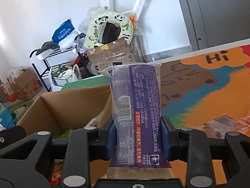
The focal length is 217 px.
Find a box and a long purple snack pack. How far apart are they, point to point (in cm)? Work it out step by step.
Box: pixel (63, 107), depth: about 35.2 cm
Long purple snack pack: pixel (134, 96), depth: about 14.1 cm
Offset across the image: about 13.7 cm
Depth offset = 35.2 - 14.1 = 21.1 cm
Total distance = sqrt(offset across the image^2 + depth offset^2) = sqrt(13.7^2 + 21.1^2) = 25.2 cm
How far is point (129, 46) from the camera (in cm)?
175.1
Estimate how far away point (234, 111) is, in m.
0.319
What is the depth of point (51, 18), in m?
2.060
